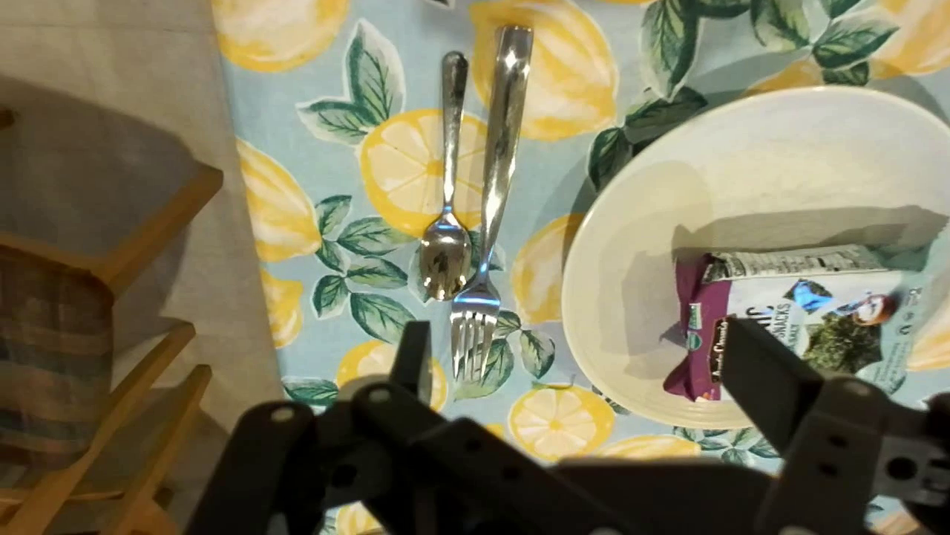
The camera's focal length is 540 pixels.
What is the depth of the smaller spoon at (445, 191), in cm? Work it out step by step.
Real span ≈ 13.6 cm
Edge pixels: (445, 55), (445, 299)
Span in pixels = 299 - 55 = 244 px
Distance = focal length · real span / span in pixels = 540 · 13.6 / 244 = 30.1 cm
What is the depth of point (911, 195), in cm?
28.1
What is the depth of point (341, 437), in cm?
11.0
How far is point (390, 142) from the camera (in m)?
0.282
